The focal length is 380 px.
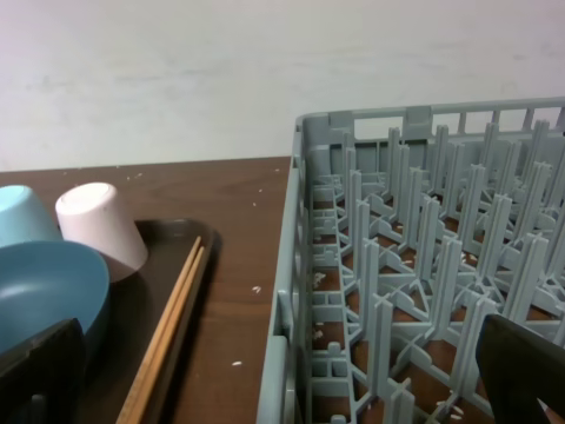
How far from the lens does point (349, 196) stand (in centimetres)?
43.3

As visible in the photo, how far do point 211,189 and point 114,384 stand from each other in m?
0.31

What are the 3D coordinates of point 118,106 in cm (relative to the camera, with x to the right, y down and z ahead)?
(-25.9, -16.6, 60.1)

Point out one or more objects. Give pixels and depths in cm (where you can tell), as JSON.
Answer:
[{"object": "rack", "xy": [476, 236]}, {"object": "chopsticks", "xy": [175, 306], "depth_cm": 33.3}]

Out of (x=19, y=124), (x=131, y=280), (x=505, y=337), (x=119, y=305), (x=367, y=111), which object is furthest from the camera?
(x=19, y=124)

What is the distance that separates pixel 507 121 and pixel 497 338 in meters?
0.52

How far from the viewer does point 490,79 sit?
0.53 m

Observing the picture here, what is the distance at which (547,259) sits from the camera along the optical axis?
31.9 cm

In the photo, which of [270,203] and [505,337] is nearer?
[505,337]

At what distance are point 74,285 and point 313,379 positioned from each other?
23.5cm

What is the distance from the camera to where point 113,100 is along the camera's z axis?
1.960 ft

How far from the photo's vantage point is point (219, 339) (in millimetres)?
308

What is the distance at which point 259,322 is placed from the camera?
0.32m

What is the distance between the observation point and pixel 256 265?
15.16 inches

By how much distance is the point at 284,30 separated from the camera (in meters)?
0.53

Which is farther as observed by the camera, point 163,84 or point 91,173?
point 91,173

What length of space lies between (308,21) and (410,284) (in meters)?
0.38

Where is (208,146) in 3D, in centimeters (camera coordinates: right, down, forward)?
(-12.0, -10.6, 62.3)
